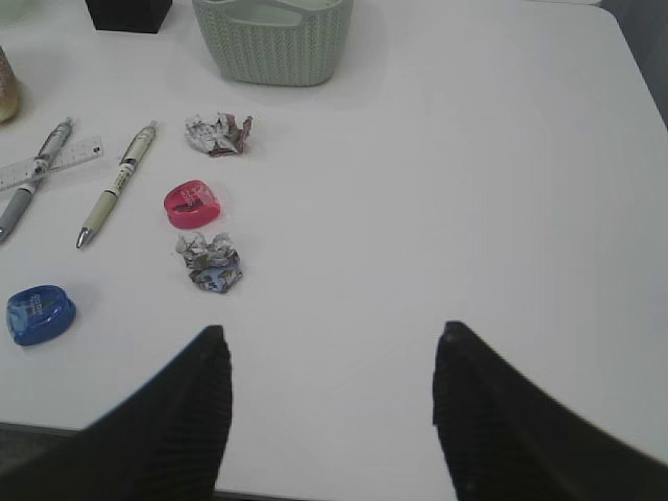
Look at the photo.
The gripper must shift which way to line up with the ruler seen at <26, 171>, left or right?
left
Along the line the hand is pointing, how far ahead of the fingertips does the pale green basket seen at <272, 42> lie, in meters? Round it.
0.41 m
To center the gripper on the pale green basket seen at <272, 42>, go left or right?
left
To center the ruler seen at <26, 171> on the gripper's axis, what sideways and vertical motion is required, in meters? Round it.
left 0.25 m; down 0.06 m
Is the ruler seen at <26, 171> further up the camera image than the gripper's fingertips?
yes
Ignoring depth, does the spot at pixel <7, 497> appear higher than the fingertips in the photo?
no
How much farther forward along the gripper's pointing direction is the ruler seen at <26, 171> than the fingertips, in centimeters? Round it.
33 cm
